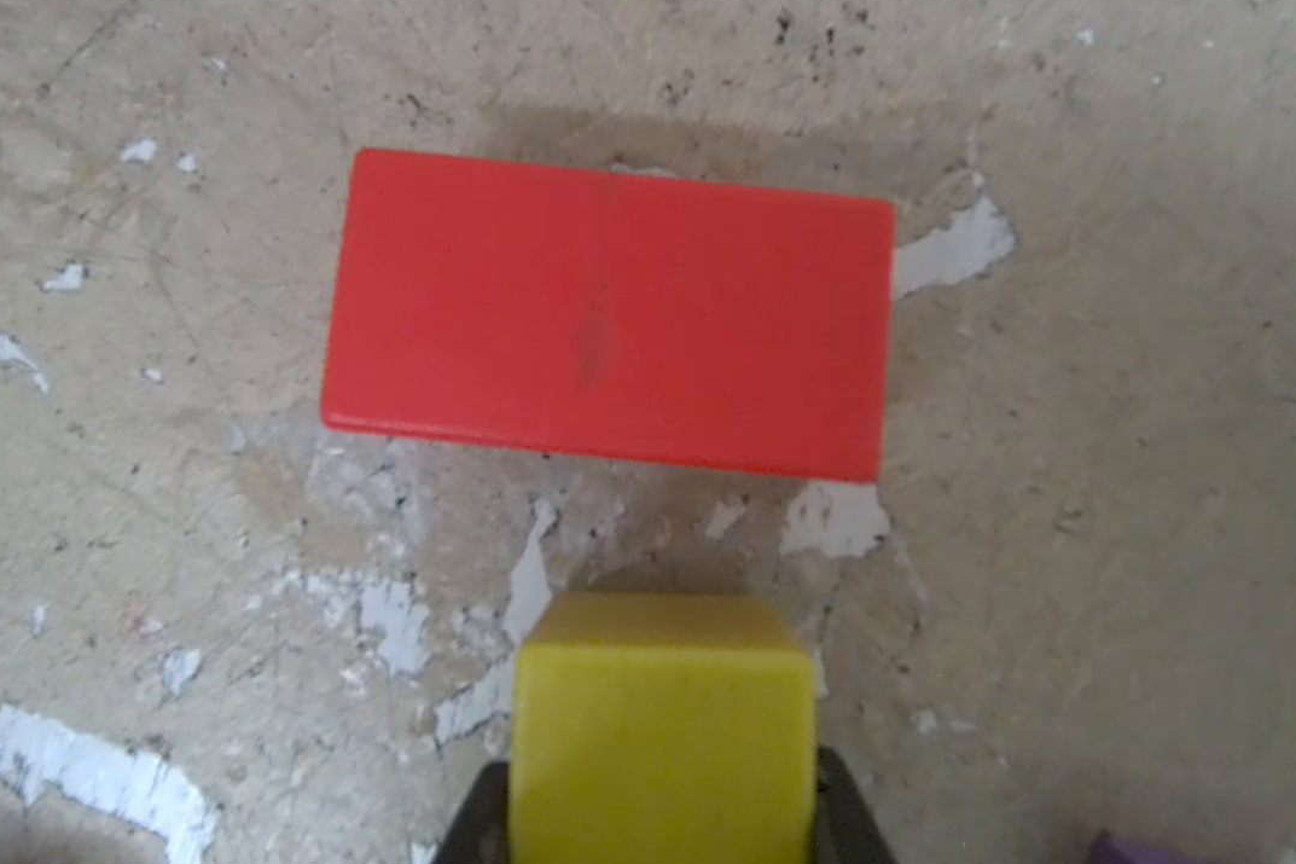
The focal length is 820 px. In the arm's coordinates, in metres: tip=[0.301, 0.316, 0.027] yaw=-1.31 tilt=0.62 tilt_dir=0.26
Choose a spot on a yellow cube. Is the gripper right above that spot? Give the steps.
Yellow cube: pixel (660, 715)
Spot straight below the gripper: (634, 810)
Offset right in the picture ≈ 0.002 m
Offset up in the picture ≈ 0.013 m
Picture right, in the arm's axes = (cos(yaw), sin(yaw)) = (cos(-1.31), sin(-1.31)) = (0.258, -0.966)
Picture up, in the arm's axes = (-sin(yaw), cos(yaw)) = (0.966, 0.258)
Move = offset right × picture right + offset up × picture up = 0.002 × (0.258, -0.966) + 0.013 × (0.966, 0.258) = (0.013, 0.001) m
Goal = tip + move = (0.301, 0.316) + (0.013, 0.001) = (0.314, 0.317) m
Distance to move = √(0.013² + 0.001²) = 0.013 m
Lined up (within 0.02 m)? 0.013 < 0.02, so yes
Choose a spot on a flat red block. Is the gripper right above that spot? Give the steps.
Flat red block: pixel (611, 314)
Spot straight below the gripper: (634, 810)
Offset right in the picture ≈ -0.002 m
Offset up in the picture ≈ 0.051 m
Picture right, in the arm's axes = (cos(yaw), sin(yaw)) = (cos(-1.31), sin(-1.31)) = (0.258, -0.966)
Picture up, in the arm's axes = (-sin(yaw), cos(yaw)) = (0.966, 0.258)
Move = offset right × picture right + offset up × picture up = -0.002 × (0.258, -0.966) + 0.051 × (0.966, 0.258) = (0.049, 0.015) m
Goal = tip + move = (0.301, 0.316) + (0.049, 0.015) = (0.350, 0.331) m
Distance to move = √(0.049² + 0.015²) = 0.051 m
Lined up (within 0.02 m)? 0.051 ≥ 0.02, so no
